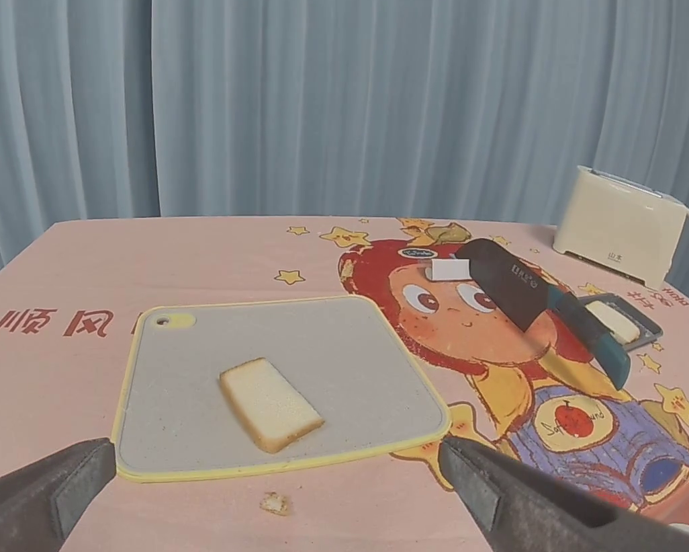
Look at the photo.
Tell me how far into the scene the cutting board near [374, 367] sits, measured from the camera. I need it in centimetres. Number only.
31.7

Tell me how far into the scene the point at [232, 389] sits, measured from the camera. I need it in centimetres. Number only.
25.2

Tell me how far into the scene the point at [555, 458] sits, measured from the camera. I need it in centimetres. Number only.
25.1

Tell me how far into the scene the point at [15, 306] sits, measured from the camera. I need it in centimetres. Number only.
29.8

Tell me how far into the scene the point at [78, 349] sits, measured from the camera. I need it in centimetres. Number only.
26.9

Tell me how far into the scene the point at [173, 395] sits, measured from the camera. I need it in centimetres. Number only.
24.8

